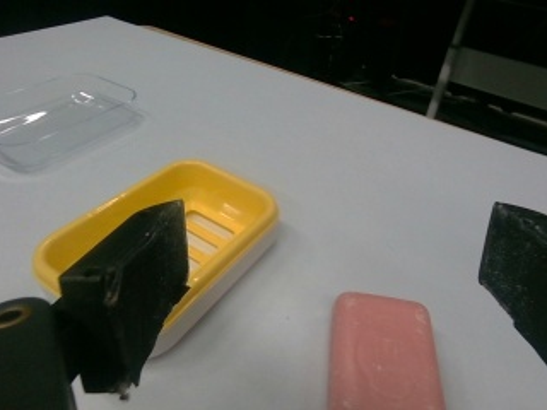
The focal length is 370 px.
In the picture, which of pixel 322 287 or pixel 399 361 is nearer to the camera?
pixel 399 361

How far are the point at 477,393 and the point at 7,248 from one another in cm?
30.5

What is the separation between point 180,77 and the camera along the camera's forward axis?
485 mm

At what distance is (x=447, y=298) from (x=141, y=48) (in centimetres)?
53.0

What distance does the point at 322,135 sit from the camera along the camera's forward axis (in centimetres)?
39.4

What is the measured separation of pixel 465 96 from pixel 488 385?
80.93 inches

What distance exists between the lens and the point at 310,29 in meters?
1.744

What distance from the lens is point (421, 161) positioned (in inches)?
14.50

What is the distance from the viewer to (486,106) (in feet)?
6.367

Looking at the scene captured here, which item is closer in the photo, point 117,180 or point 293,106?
point 117,180

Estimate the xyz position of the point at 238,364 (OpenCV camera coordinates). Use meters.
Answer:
(-0.019, 0.087, 0.203)

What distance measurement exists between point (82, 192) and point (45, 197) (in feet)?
0.087

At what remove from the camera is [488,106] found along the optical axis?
1.931 metres

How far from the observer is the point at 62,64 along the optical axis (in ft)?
1.637

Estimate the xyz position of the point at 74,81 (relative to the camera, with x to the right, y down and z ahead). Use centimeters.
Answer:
(-23.2, -14.5, 44.7)

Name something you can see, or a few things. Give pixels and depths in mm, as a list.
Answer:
- soap [385,352]: 179 mm
- yellow dish [241,202]: 269 mm

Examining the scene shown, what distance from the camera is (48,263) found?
205mm

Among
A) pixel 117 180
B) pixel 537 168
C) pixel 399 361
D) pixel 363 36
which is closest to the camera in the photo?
pixel 399 361
